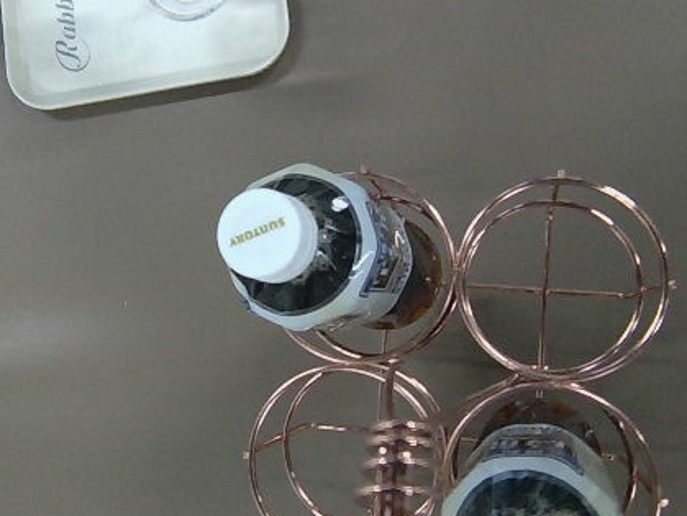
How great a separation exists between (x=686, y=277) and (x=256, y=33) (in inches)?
12.90

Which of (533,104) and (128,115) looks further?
(128,115)

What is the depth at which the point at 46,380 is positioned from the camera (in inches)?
21.78

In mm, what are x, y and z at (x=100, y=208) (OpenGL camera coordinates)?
(-176, 36, -548)

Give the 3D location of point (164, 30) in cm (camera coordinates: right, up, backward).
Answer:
(-12.8, 16.3, -54.1)

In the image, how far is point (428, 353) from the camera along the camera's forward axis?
1.690 ft

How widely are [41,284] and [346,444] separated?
9.89 inches

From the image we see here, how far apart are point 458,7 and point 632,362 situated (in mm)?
260

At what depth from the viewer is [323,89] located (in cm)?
52.6

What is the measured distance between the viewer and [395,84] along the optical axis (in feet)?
1.71

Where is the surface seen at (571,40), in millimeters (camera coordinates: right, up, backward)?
(148, 142, -504)

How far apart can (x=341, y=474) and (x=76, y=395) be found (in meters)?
0.20

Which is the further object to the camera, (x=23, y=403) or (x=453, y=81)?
(x=23, y=403)

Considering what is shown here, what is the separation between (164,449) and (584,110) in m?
0.37

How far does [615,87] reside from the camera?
0.50m

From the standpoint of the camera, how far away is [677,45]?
1.620 feet

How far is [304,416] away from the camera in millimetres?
527

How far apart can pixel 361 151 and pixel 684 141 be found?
0.21 meters

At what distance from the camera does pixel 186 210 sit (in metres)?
0.54

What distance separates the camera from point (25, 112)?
1.827 feet
